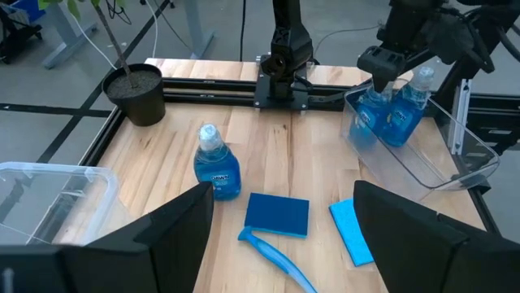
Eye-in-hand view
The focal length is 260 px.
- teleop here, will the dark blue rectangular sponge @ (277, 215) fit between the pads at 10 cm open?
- Yes
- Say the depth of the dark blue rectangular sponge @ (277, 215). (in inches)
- The dark blue rectangular sponge @ (277, 215) sits about 17.5 in away.
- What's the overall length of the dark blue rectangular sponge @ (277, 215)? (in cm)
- 10.3 cm.
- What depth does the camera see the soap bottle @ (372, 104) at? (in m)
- The camera is 0.480 m from the soap bottle @ (372, 104).
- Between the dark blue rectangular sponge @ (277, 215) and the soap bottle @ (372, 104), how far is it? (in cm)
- About 26.4 cm, straight-line.
